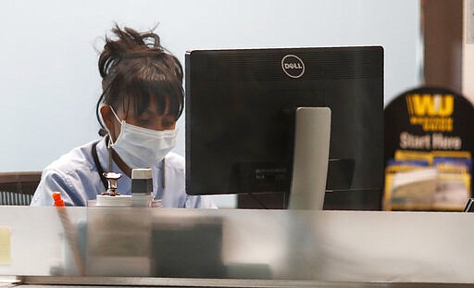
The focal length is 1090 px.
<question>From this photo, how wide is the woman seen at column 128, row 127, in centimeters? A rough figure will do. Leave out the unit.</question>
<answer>41</answer>
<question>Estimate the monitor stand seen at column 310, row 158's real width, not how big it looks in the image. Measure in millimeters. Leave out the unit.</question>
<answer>81</answer>
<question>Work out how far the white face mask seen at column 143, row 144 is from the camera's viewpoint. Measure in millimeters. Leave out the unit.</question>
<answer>3035</answer>
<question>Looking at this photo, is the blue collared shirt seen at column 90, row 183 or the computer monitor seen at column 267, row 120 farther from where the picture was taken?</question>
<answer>blue collared shirt</answer>
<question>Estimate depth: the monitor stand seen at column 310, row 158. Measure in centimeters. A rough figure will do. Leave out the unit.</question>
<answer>256</answer>
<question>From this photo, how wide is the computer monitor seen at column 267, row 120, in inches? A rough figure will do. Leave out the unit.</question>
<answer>19</answer>
